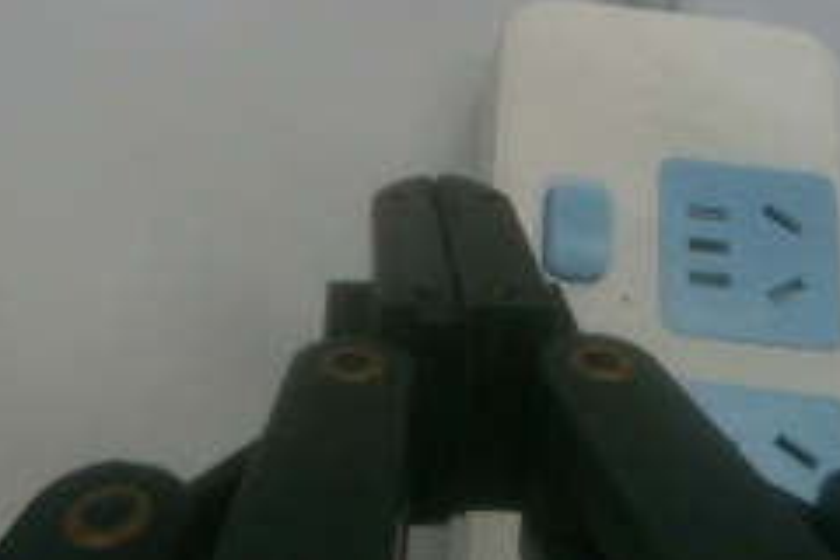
Would tapping the strip from the left move it closer to the middle of the image? Answer in JSON. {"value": "no"}
Pushing a blind up over this picture from the bottom, which disappears first: the small blue button at 579,229 or the strip? Answer in JSON. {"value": "the small blue button"}
What sign is the strip's horizontal offset from centre if rightward counts as positive, positive or negative? Answer in JSON. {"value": "positive"}
